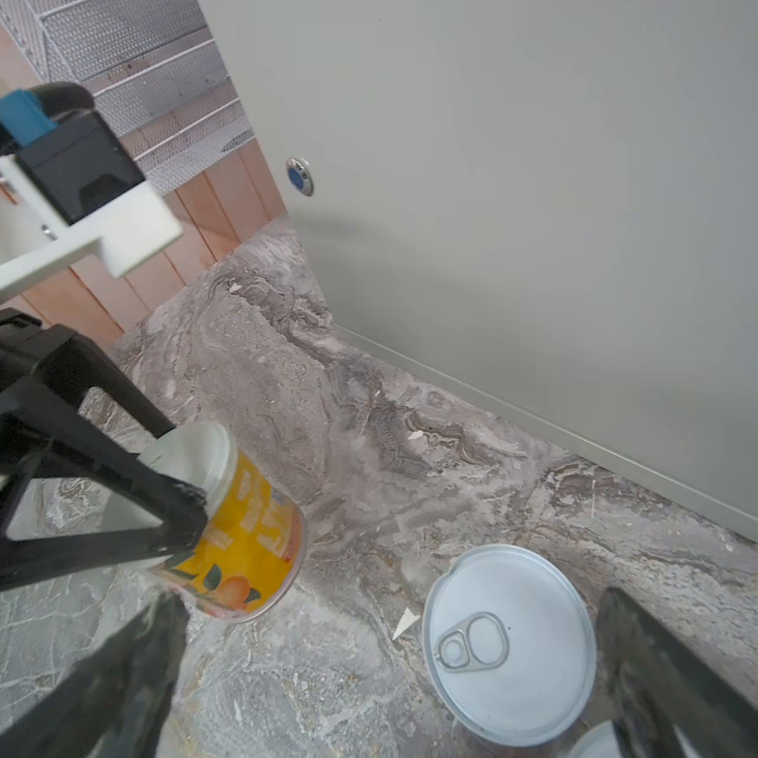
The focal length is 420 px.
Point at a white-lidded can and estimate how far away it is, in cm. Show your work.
Pixel: (506, 630)
Edge pixels: (447, 707), (571, 584)
Span in the image = sqrt((571 - 447)**2 + (707 - 584)**2) = 175 px
Physical span ~ 7.4 cm
Depth = focal length * physical span / span in the image = 420 * 7.4 / 175 = 17.8 cm
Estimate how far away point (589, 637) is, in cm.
18.1
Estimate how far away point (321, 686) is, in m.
0.251
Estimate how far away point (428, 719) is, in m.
0.227
